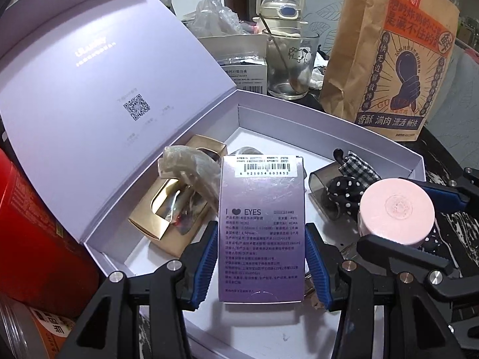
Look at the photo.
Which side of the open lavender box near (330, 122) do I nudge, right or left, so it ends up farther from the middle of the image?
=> Left.
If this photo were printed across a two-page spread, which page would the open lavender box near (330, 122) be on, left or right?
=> Right.
